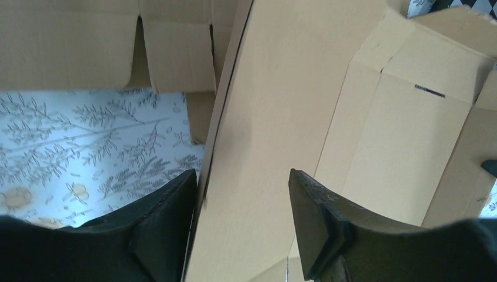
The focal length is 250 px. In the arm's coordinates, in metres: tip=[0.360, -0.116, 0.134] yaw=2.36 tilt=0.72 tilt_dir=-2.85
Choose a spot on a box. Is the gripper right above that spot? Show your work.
Box: at (353, 83)
Going straight down, the gripper lands at: (201, 134)
Error right in the image: about 0.157 m
Error up in the image: about 0.052 m
Image right, in the arm's axes = (cos(yaw), sin(yaw)) = (cos(2.36), sin(2.36)) = (-0.710, 0.704)
Image up, in the arm's axes = (-sin(yaw), cos(yaw)) = (-0.704, -0.710)
Move = error right * image right + error up * image up = 0.157 * (-0.710, 0.704) + 0.052 * (-0.704, -0.710) = (-0.148, 0.074) m
Goal = tip + move = (0.360, -0.116) + (-0.148, 0.074) = (0.212, -0.042) m
Length of the move = sqrt((-0.148)^2 + 0.074^2) = 0.165 m
Lined up (within 0.02 m)? 0.165 >= 0.02, so no
